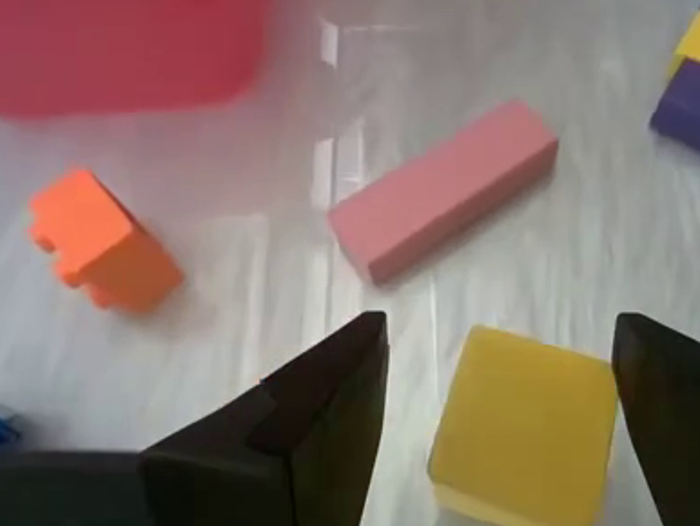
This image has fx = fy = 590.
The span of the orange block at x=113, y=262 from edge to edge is one inch.
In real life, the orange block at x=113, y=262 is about two inches long.
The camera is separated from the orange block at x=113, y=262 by six inches.
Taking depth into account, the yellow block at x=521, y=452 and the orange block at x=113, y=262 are five inches apart.
